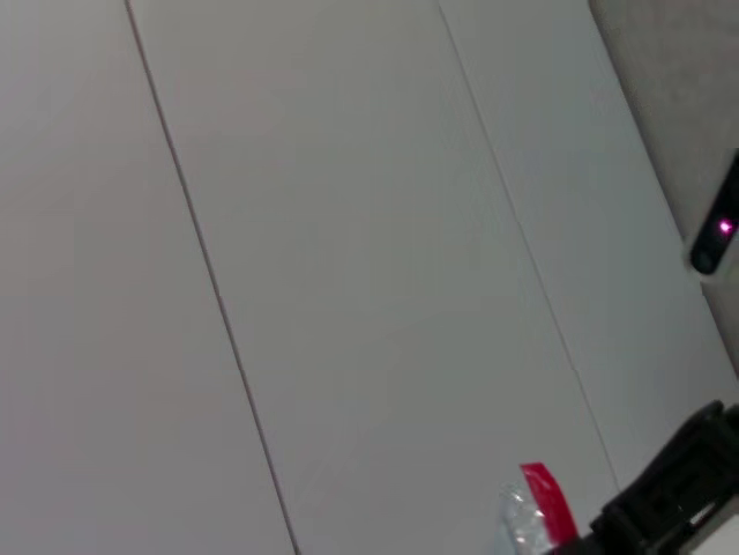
Query: What depth would a depth sensor at the camera report for pixel (455,283)?
Result: 63.1 cm
Query: What is the distance between the camera and pixel (498,467)?
Result: 59.3 cm
Query: Any idea how far pixel (173,409) is from pixel (498,467)?
Result: 29.3 cm
Query: Tell me the distance from the camera to pixel (534,113).
Result: 80.6 cm
